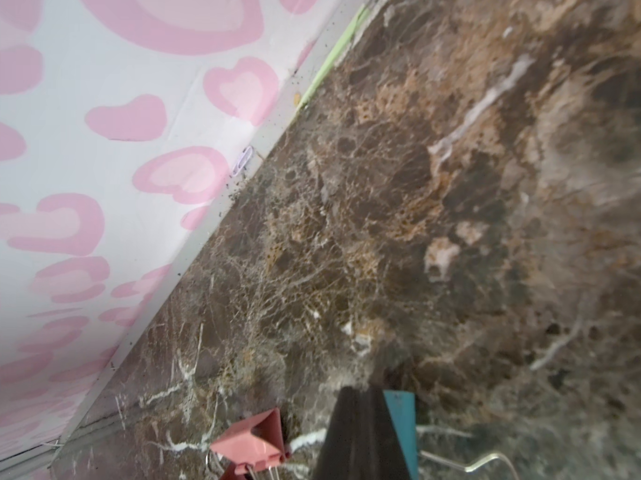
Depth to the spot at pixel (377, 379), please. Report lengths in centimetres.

14.1cm

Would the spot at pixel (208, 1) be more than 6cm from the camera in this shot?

yes

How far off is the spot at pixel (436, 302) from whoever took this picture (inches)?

4.7in

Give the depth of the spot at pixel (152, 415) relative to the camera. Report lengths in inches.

12.7in

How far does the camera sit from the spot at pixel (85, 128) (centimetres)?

17.9cm

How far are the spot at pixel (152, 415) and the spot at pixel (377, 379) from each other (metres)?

0.273m

